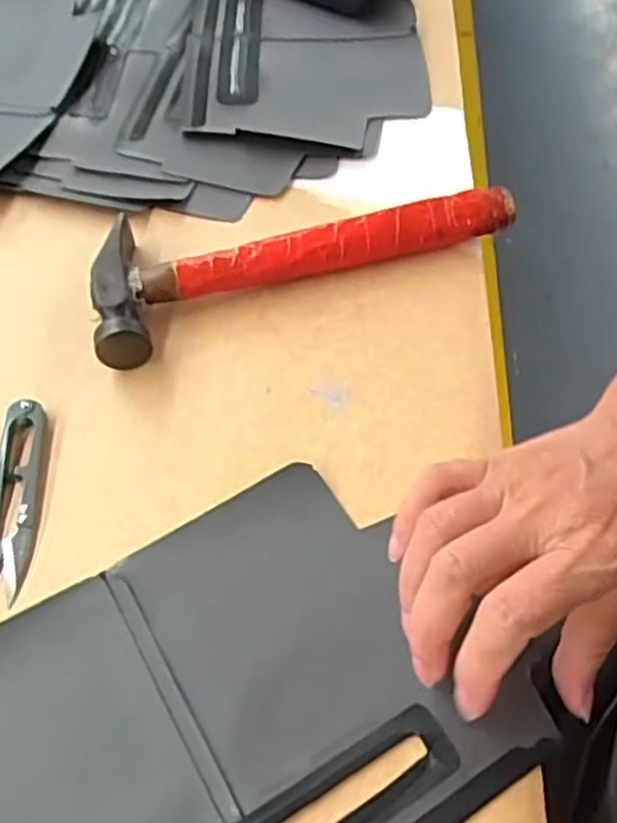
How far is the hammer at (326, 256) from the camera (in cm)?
42.6
